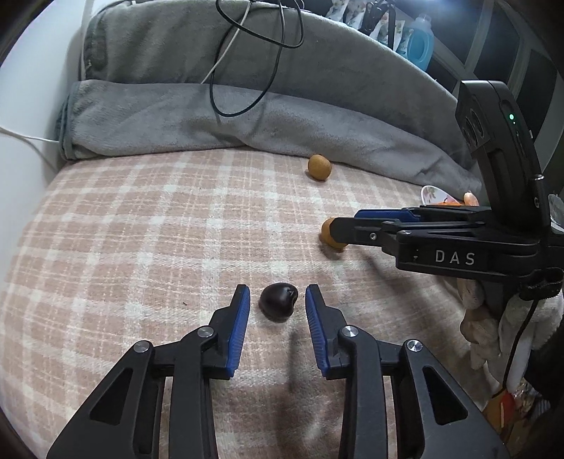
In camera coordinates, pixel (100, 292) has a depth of four inches.
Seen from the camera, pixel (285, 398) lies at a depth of four inches.
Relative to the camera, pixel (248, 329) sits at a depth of five inches.
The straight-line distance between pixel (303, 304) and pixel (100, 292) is six inches.
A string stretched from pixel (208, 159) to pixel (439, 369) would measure ten inches.
